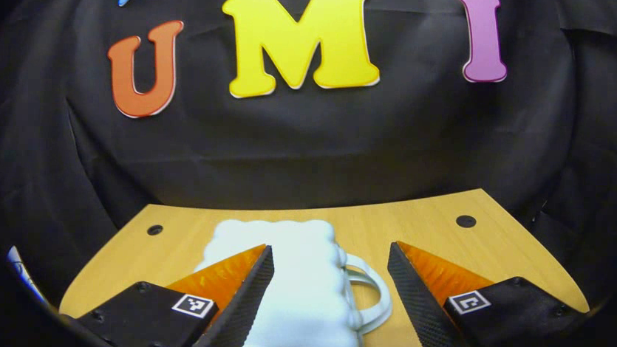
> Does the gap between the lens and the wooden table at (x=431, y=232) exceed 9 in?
Yes.
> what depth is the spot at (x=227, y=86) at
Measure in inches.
19.3
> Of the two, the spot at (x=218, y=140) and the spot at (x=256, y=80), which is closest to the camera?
spot at (x=256, y=80)
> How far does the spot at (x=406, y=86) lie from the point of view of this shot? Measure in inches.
17.9
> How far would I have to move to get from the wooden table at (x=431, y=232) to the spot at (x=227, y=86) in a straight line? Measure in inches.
24.2
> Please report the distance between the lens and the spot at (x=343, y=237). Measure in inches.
20.6
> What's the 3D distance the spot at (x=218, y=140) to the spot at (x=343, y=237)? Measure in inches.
15.9
